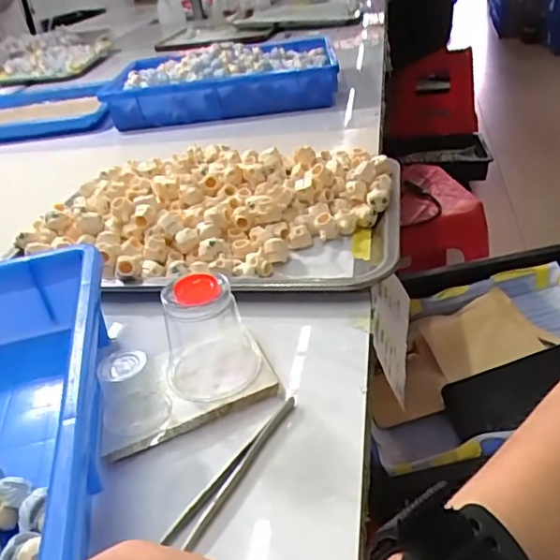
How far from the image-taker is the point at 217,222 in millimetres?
480

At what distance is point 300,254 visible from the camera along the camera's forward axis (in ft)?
1.578

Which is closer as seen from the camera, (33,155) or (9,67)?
(33,155)

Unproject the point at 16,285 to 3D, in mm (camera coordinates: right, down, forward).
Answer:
(-187, 4, 400)

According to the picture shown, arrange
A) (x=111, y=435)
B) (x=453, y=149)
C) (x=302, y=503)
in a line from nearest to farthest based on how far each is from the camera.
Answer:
(x=302, y=503), (x=111, y=435), (x=453, y=149)

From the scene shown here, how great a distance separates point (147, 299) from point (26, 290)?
0.286ft

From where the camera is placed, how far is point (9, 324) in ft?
1.355

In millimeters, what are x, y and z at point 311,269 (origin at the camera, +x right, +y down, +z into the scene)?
(26, -9, 463)

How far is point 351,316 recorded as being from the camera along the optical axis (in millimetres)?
402

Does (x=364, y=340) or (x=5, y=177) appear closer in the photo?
(x=364, y=340)

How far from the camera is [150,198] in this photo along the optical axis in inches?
19.79

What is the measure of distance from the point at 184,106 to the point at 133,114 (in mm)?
80

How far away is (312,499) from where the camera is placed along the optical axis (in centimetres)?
28.0

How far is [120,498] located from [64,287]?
0.585ft

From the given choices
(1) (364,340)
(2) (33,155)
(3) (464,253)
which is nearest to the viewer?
(1) (364,340)

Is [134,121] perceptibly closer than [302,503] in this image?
No

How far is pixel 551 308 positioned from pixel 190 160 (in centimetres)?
47.1

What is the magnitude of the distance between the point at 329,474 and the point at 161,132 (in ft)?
2.193

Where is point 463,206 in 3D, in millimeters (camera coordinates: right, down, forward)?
(377, -151, 1161)

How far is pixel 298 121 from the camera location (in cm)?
89.0

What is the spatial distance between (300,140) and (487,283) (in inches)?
12.65

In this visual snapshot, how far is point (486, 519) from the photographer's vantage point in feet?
0.570

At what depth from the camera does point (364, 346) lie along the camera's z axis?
14.69 inches
